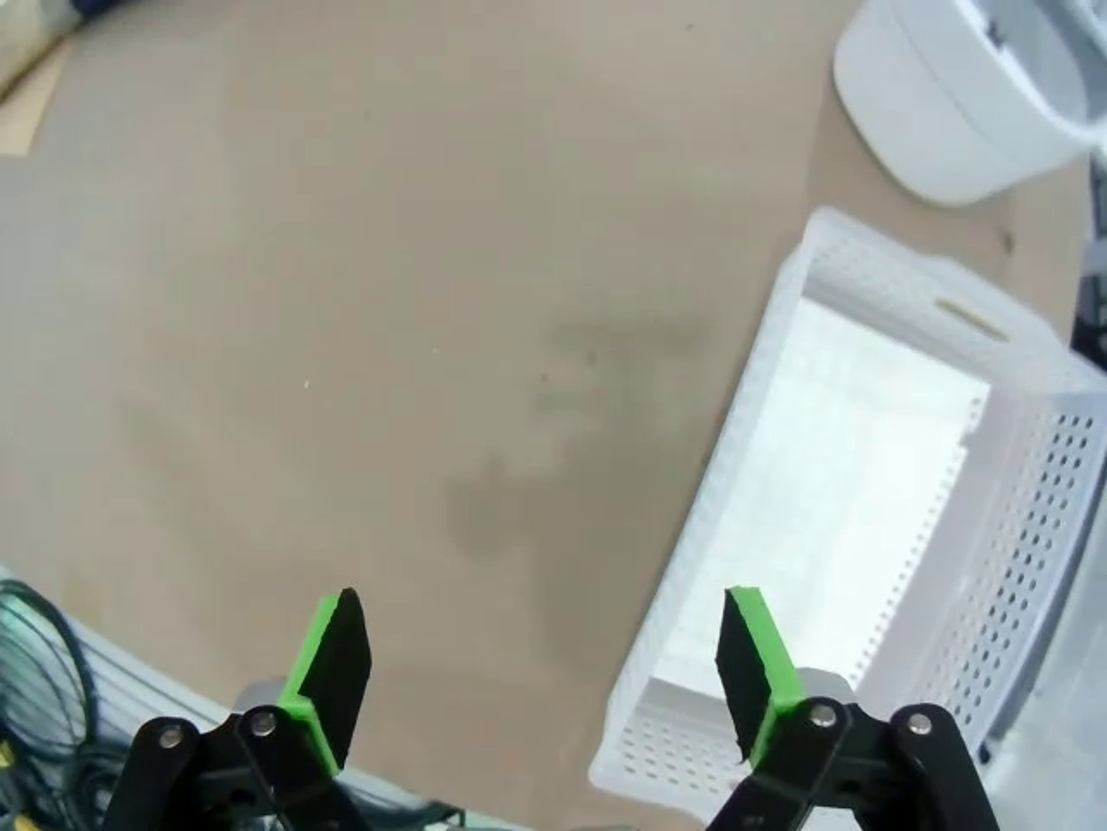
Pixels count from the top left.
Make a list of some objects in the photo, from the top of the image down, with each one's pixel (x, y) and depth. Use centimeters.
white plastic bin: [960, 101], 21.6 cm
white plastic basket: [983, 568], 31.8 cm

